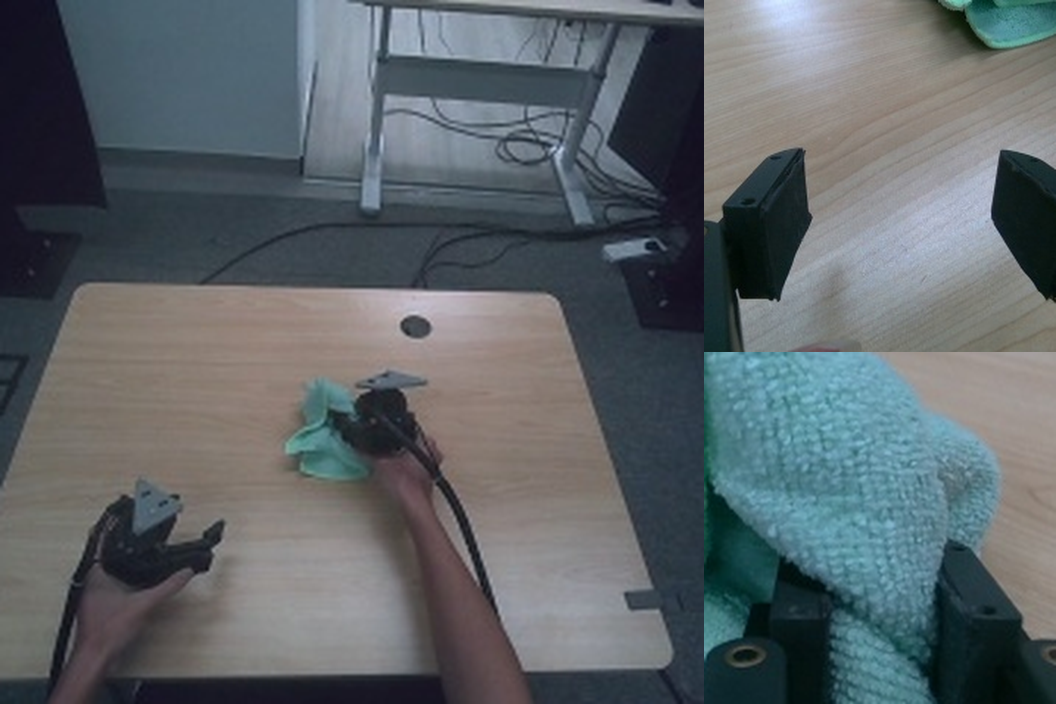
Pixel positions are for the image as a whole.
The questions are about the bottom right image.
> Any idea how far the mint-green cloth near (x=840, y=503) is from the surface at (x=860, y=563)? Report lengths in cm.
About 1.0 cm apart.
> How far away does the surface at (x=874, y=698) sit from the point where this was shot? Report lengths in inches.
3.2 in.
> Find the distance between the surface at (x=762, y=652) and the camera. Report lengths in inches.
Depth: 2.8 in.
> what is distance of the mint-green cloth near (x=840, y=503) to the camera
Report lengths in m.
Roughly 0.083 m from the viewpoint.
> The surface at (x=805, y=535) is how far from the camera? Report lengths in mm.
Depth: 83 mm.
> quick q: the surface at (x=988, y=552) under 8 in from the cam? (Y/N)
Y
